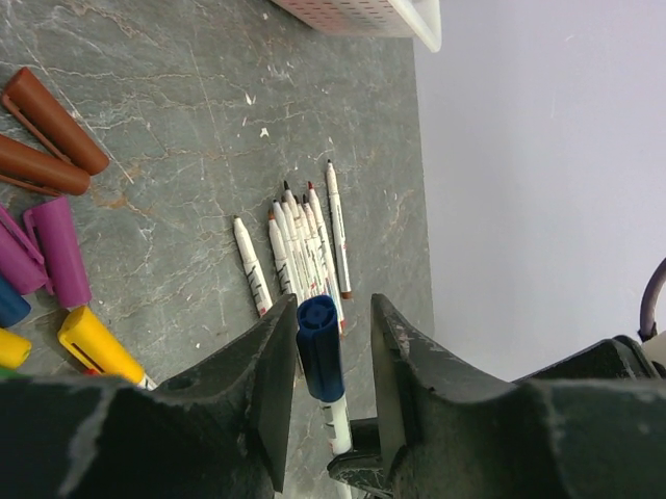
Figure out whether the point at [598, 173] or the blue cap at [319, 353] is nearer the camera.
The blue cap at [319, 353].

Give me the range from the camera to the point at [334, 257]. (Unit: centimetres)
38.2 centimetres.

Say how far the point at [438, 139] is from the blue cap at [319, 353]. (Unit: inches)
27.9 inches.

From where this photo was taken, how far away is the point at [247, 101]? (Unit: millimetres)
274 millimetres.

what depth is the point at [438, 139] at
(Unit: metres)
0.759 metres.

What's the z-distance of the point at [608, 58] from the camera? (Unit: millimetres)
637 millimetres.

